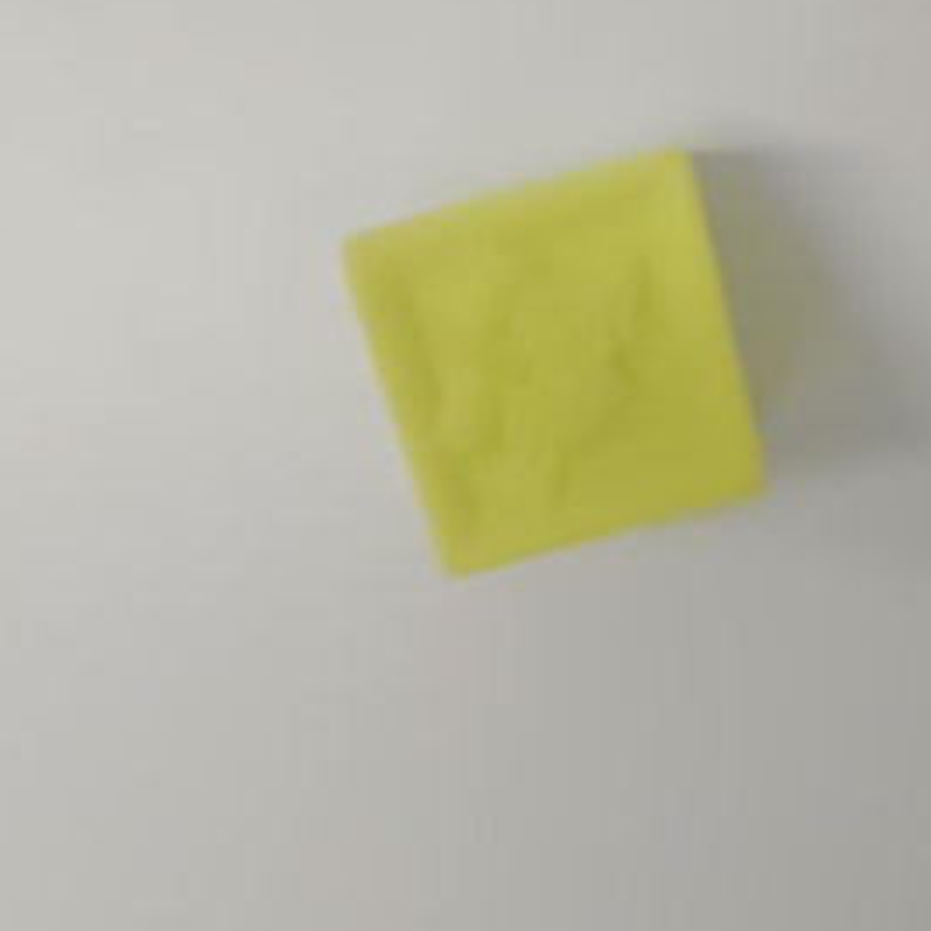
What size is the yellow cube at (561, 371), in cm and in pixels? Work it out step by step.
Actual size ≈ 5.3 cm
Opposite edges: (513, 194), (605, 532)
Apparent size = √((605 - 513)² + (532 - 194)²) = 350 px
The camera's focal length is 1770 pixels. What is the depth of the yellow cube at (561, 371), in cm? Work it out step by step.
Distance = focal length · actual size / apparent size = 1770 · 5.3 / 350 = 26.8 cm
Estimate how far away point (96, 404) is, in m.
0.33
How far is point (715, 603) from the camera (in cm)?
33.4
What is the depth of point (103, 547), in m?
0.34
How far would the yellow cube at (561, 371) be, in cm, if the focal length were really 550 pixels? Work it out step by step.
Distance = focal length · actual size / apparent size = 550 · 5.3 / 350 = 8.3 cm
